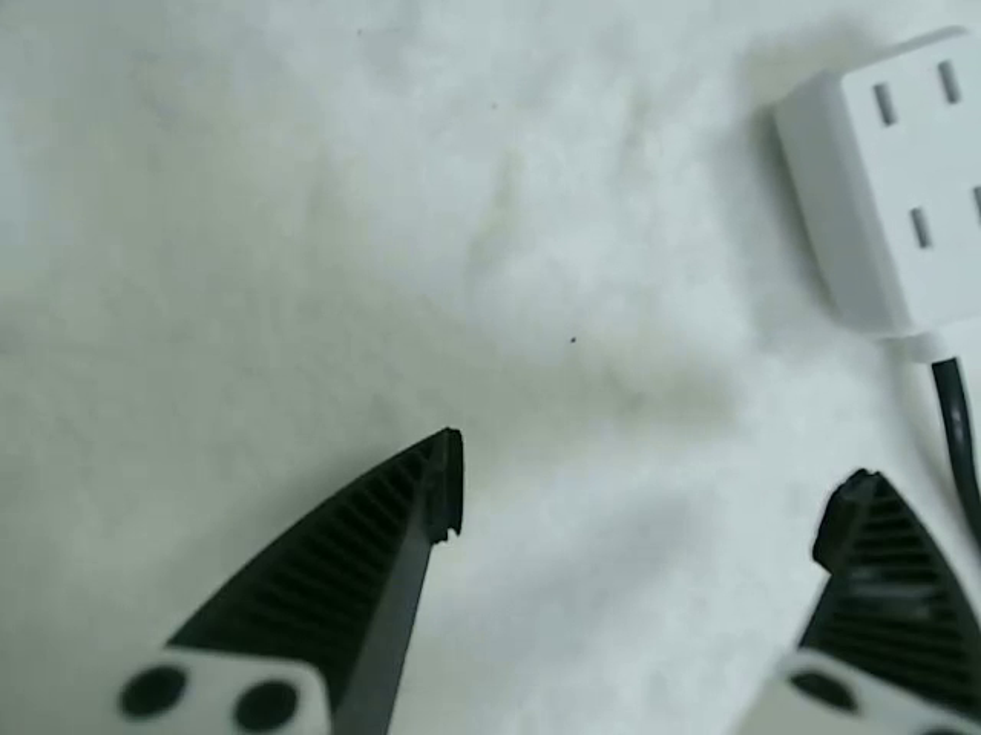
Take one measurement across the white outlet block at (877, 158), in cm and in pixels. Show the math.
True span ≈ 4.8 cm
Endpoints: (877, 62), (877, 333)
Apparent span = 333 - 62 = 271 px
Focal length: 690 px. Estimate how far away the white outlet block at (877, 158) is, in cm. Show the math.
Depth = focal length * true span / apparent span = 690 * 4.8 / 271 = 12.2 cm
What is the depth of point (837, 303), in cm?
13.6
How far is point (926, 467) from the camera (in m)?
0.148
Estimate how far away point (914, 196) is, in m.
0.124
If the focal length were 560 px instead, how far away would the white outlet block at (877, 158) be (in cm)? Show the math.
Depth = focal length * true span / apparent span = 560 * 4.8 / 271 = 9.9 cm
